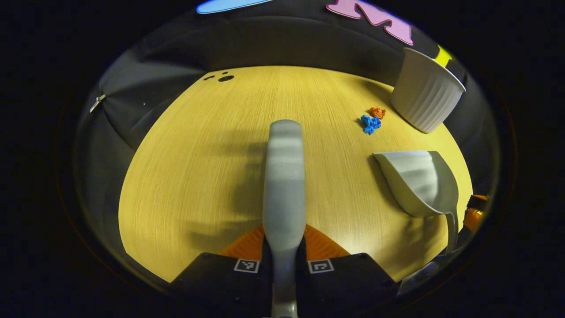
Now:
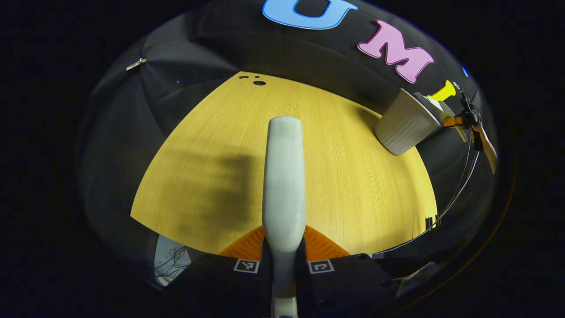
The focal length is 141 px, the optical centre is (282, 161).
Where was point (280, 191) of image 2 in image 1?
moved
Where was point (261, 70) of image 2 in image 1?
[230, 65]
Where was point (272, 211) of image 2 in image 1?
moved
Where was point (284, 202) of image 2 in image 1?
moved
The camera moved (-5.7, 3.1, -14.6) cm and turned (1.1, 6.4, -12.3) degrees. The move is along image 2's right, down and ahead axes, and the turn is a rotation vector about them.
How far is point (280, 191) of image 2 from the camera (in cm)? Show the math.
In image 1: it moved, so can't triangulate
Depth ≈ 10.9 cm
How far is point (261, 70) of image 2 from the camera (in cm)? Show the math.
In image 1: (230, 65)
Lens distortion: too large to triangulate
Depth ≈ 53.4 cm
